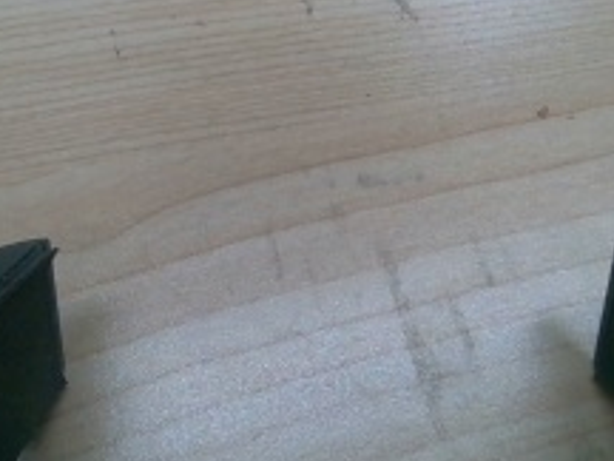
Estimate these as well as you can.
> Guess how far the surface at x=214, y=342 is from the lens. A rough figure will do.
It's about 101 mm away.
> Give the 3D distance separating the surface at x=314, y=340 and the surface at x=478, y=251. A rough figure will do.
That's roughly 34 mm.
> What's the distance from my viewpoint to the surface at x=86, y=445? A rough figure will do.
92 mm or so.
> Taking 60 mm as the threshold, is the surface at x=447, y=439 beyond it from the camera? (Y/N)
Y.
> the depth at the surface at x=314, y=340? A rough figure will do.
I'd say 102 mm.
